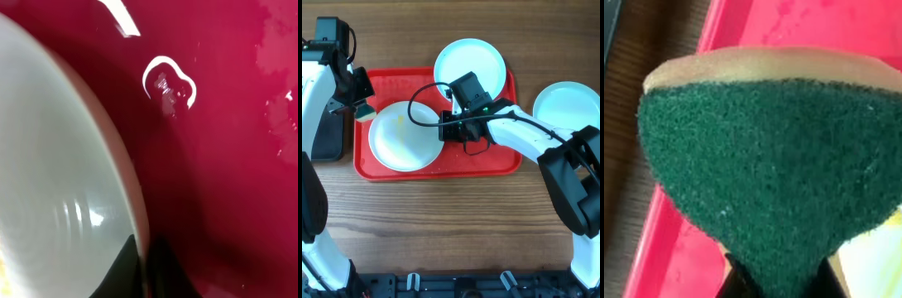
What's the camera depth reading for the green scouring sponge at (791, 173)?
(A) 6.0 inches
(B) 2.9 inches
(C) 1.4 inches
(B)

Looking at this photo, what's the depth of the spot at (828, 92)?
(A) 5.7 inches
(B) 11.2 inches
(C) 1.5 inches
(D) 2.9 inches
(D)

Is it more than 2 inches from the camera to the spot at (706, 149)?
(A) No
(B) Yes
(B)

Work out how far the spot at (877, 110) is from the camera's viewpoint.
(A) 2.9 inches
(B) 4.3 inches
(A)

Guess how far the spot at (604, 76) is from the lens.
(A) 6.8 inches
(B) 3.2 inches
(A)

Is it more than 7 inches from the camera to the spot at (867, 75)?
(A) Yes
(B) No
(B)

